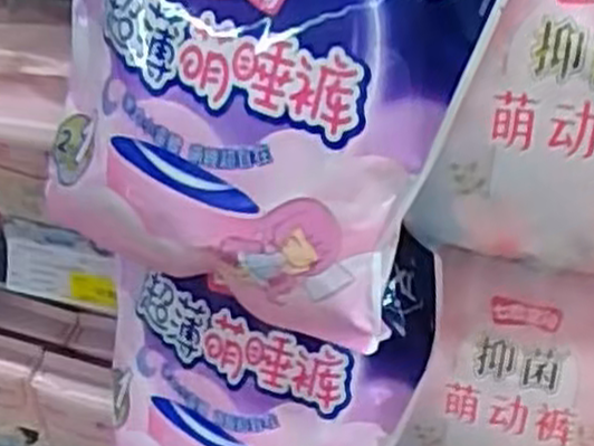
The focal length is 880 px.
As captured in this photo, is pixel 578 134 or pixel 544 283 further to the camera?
pixel 544 283

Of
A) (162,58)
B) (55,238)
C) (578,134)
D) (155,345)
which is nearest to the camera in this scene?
(578,134)

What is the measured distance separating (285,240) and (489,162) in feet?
0.339

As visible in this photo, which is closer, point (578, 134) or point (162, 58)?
point (578, 134)

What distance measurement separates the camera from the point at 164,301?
549 mm

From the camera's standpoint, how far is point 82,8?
50.5 cm

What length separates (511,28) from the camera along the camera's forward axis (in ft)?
1.248

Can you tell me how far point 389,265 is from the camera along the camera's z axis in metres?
0.447

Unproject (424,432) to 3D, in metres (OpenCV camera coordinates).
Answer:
(0.076, 0.124, 0.510)

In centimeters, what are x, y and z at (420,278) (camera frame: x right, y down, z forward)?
(6.4, 2.9, 45.1)

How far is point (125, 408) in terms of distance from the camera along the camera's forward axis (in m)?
0.588

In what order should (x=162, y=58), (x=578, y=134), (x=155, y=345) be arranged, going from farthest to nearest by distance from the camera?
(x=155, y=345), (x=162, y=58), (x=578, y=134)

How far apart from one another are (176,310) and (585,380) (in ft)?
0.808

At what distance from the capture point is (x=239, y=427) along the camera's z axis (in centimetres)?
51.7

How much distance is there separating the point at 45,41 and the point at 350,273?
0.265 meters

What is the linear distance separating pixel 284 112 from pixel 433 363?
6.73 inches

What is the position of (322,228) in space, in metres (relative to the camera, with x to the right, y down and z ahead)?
(0.012, 0.003, 0.416)

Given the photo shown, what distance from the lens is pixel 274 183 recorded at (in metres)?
0.415

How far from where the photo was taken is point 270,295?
0.438 metres

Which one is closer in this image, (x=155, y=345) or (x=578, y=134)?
(x=578, y=134)

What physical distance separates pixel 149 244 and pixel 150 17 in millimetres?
113

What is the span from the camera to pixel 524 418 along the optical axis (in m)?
0.478

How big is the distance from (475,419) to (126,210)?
0.740 feet
